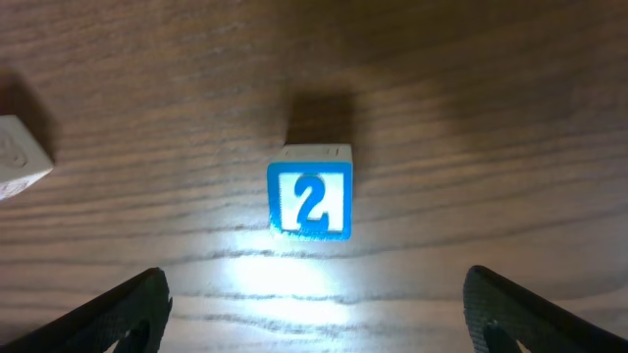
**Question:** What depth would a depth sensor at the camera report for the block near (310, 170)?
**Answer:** 0.111 meters

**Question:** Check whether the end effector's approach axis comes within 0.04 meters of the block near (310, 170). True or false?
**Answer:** true

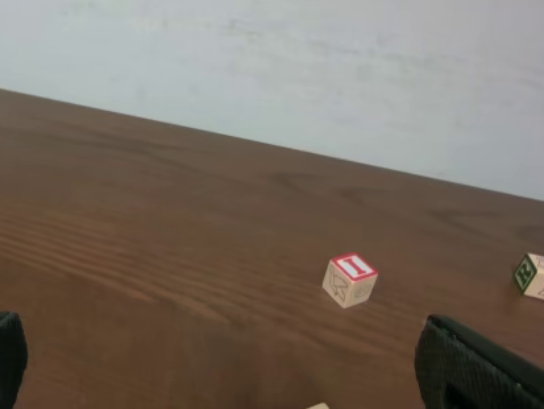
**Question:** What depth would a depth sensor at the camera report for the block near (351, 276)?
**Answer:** 0.347 meters

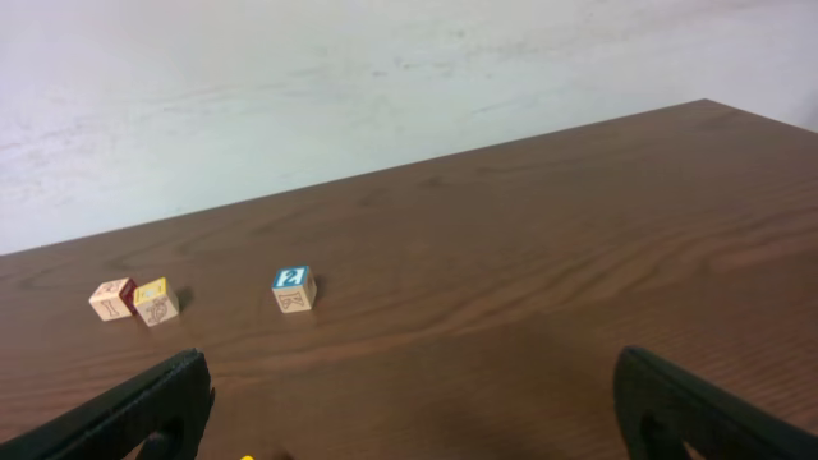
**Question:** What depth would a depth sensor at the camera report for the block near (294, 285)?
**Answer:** 0.368 meters

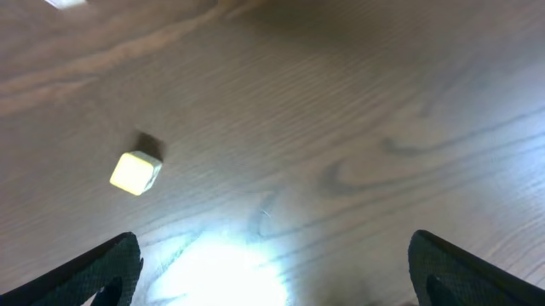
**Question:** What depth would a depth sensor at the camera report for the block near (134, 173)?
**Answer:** 0.249 meters

